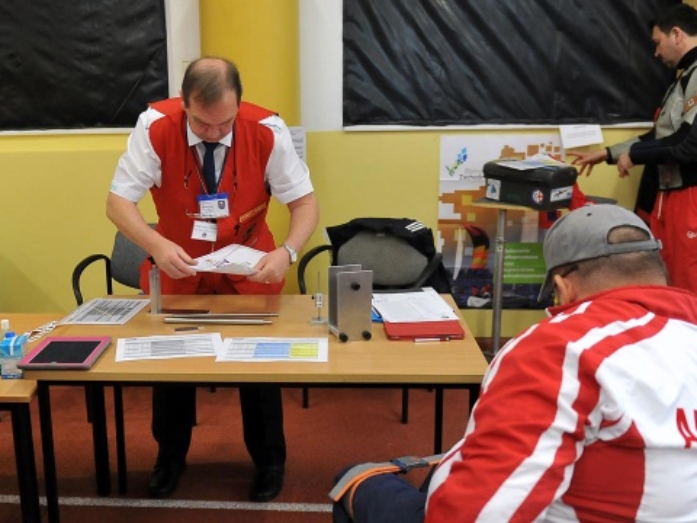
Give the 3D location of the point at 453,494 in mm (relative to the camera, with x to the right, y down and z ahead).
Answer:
(154, 340, 1031)

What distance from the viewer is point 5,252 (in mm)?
3982

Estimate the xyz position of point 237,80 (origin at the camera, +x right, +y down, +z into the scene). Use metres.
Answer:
(-0.34, -0.56, 2.20)

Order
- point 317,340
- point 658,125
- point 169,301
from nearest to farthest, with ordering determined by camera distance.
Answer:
point 317,340 < point 169,301 < point 658,125

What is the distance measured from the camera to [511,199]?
3.33 m

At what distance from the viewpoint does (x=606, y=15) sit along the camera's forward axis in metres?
3.70

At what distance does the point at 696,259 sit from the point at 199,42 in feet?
8.95

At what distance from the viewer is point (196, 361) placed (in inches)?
74.4

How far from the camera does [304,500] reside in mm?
2514

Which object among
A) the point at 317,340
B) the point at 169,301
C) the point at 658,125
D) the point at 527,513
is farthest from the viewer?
the point at 658,125

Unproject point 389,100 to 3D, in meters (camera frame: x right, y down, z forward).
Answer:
(0.22, -0.86, 3.80)

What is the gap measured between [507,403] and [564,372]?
3.6 inches

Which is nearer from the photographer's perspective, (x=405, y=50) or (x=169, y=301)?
(x=169, y=301)

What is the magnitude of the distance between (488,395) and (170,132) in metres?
1.63

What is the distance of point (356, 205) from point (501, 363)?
9.50 ft

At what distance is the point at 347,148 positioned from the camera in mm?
3868

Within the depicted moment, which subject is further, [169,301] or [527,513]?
[169,301]

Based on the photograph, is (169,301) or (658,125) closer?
(169,301)

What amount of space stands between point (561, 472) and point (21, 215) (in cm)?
365

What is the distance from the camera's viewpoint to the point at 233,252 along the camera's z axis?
2274 millimetres

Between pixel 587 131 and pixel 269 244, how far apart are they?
2068 mm

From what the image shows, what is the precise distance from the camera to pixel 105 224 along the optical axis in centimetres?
392

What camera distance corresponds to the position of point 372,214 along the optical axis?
155 inches
